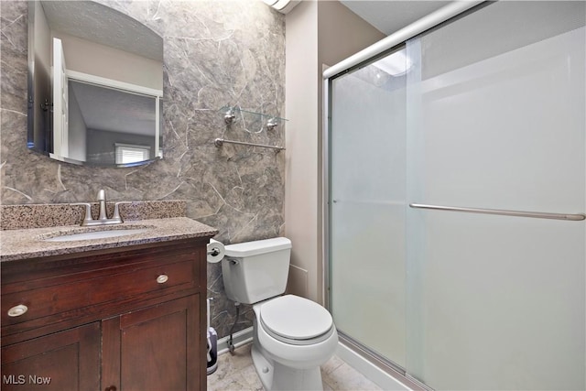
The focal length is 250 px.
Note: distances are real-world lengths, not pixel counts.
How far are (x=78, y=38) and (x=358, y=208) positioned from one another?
173cm

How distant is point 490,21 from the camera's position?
1.07 m

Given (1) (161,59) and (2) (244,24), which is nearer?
(1) (161,59)

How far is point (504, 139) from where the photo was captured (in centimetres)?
104

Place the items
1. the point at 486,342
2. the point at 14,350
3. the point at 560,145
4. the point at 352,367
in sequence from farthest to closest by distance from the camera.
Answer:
the point at 352,367 → the point at 486,342 → the point at 560,145 → the point at 14,350

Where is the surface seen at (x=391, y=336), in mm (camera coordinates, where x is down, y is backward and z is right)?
(805, -1443, 562)

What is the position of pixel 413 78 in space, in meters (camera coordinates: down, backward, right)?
(-0.61, -1.32, 0.63)

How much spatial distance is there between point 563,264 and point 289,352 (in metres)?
1.14

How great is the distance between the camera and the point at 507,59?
1.03 m

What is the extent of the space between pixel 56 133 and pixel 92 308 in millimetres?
874

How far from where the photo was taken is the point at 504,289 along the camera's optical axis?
106 centimetres

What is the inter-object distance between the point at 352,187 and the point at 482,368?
1072 millimetres

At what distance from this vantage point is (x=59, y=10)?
1.19 meters

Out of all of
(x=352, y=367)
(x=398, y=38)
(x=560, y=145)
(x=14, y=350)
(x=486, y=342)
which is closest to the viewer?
(x=14, y=350)

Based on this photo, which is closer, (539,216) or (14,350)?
(14,350)

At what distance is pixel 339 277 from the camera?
175 centimetres

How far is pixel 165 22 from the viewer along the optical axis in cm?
146

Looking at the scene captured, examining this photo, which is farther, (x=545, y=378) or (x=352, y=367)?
(x=352, y=367)

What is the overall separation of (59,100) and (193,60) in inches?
28.3

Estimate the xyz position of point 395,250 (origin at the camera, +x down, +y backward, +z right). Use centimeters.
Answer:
(31, -142, 57)

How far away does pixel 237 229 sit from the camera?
175 centimetres

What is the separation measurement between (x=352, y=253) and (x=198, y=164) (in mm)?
1140

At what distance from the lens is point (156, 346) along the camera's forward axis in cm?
96
